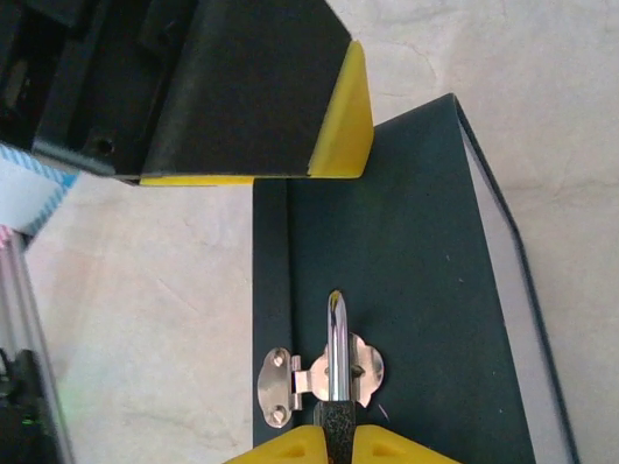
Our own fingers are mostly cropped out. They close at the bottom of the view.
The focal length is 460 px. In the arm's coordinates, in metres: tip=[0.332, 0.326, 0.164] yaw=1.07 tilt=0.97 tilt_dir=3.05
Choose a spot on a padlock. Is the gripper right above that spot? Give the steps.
Padlock: pixel (338, 415)
Spot straight below the gripper: (503, 461)
Gap right in the image: about 0.002 m
Gap up in the image: about 0.007 m
Image right, in the arm's axes = (cos(yaw), sin(yaw)) = (cos(1.07), sin(1.07)) = (0.480, 0.877)
Image up, in the arm's axes = (-sin(yaw), cos(yaw)) = (-0.877, 0.480)
Move = gap right * image right + gap up * image up = 0.002 * (0.480, 0.877) + 0.007 * (-0.877, 0.480) = (-0.005, 0.005) m
Target = tip + move = (0.332, 0.326) + (-0.005, 0.005) = (0.327, 0.331) m
Distance to move = sqrt((-0.005)^2 + 0.005^2) = 0.007 m
Lined up (within 0.02 m)? 0.007 < 0.02, so yes
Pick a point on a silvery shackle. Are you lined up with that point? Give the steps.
Silvery shackle: pixel (336, 342)
Spot straight below the gripper: (503, 461)
Gap right in the image: about -0.003 m
Gap up in the image: about 0.024 m
Image right, in the arm's axes = (cos(yaw), sin(yaw)) = (cos(1.07), sin(1.07)) = (0.480, 0.877)
Image up, in the arm's axes = (-sin(yaw), cos(yaw)) = (-0.877, 0.480)
Move = gap right * image right + gap up * image up = -0.003 * (0.480, 0.877) + 0.024 * (-0.877, 0.480) = (-0.022, 0.009) m
Target = tip + move = (0.332, 0.326) + (-0.022, 0.009) = (0.310, 0.335) m
Distance to move = sqrt((-0.022)^2 + 0.009^2) = 0.024 m
Lined up (within 0.02 m)? 0.024 >= 0.02, so no
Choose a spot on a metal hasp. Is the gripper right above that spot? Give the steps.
Metal hasp: pixel (304, 379)
Spot straight below the gripper: (503, 461)
Gap right in the image: about -0.023 m
Gap up in the image: about 0.021 m
Image right, in the arm's axes = (cos(yaw), sin(yaw)) = (cos(1.07), sin(1.07)) = (0.480, 0.877)
Image up, in the arm's axes = (-sin(yaw), cos(yaw)) = (-0.877, 0.480)
Move = gap right * image right + gap up * image up = -0.023 * (0.480, 0.877) + 0.021 * (-0.877, 0.480) = (-0.029, -0.010) m
Target = tip + move = (0.332, 0.326) + (-0.029, -0.010) = (0.303, 0.316) m
Distance to move = sqrt((-0.029)^2 + (-0.010)^2) = 0.031 m
Lined up (within 0.02 m)? 0.031 >= 0.02, so no
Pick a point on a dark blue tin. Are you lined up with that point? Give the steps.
Dark blue tin: pixel (420, 266)
Spot straight below the gripper: (503, 461)
Gap right in the image: about 0.012 m (measured parallel to the ground, though from here the point appears left of the landing spot)
Gap up in the image: about 0.047 m
Image right, in the arm's axes = (cos(yaw), sin(yaw)) = (cos(1.07), sin(1.07)) = (0.480, 0.877)
Image up, in the arm's axes = (-sin(yaw), cos(yaw)) = (-0.877, 0.480)
Move = gap right * image right + gap up * image up = 0.012 * (0.480, 0.877) + 0.047 * (-0.877, 0.480) = (-0.035, 0.033) m
Target = tip + move = (0.332, 0.326) + (-0.035, 0.033) = (0.297, 0.359) m
Distance to move = sqrt((-0.035)^2 + 0.033^2) = 0.048 m
Lined up (within 0.02 m)? 0.048 >= 0.02, so no
